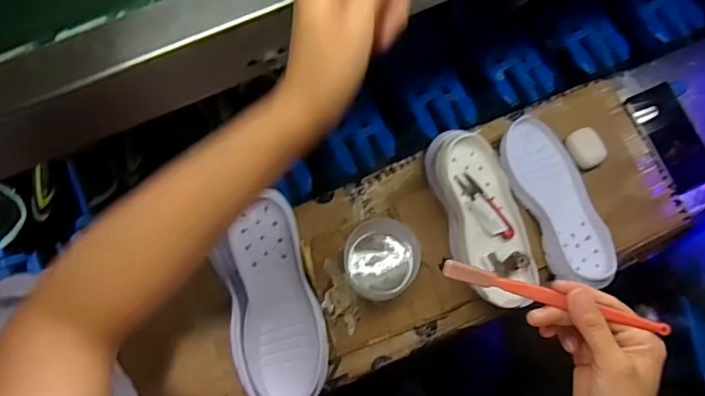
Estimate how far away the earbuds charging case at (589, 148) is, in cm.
73.2
